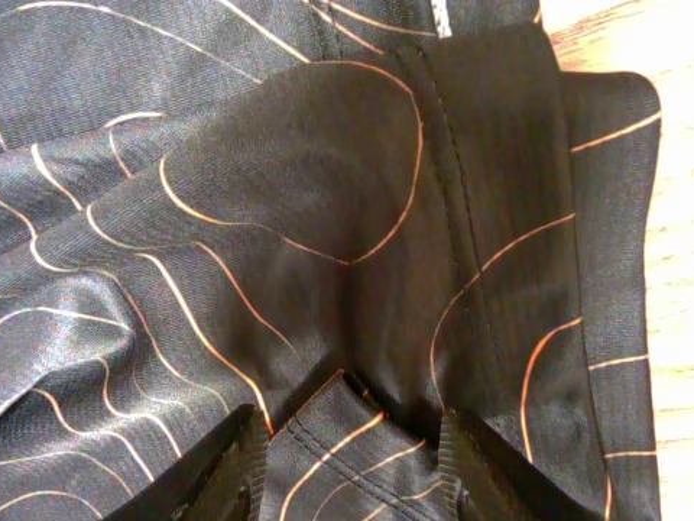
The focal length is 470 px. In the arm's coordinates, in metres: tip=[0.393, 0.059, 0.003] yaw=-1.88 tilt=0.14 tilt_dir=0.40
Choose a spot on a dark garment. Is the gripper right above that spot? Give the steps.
Dark garment: at (271, 298)
Spot straight below the gripper: (355, 401)
Offset right in the image: about -0.019 m
Offset up in the image: about 0.022 m
Image right, in the arm's axes = (cos(yaw), sin(yaw)) = (cos(-1.88), sin(-1.88)) = (-0.304, -0.953)
Image up, in the arm's axes = (-sin(yaw), cos(yaw)) = (0.953, -0.304)
Move = offset right * image right + offset up * image up = -0.019 * (-0.304, -0.953) + 0.022 * (0.953, -0.304) = (0.027, 0.011) m
Goal = tip + move = (0.393, 0.059) + (0.027, 0.011) = (0.420, 0.070) m
Length of the move = sqrt(0.027^2 + 0.011^2) = 0.029 m
Lined up (within 0.02 m)? 0.029 >= 0.02, so no
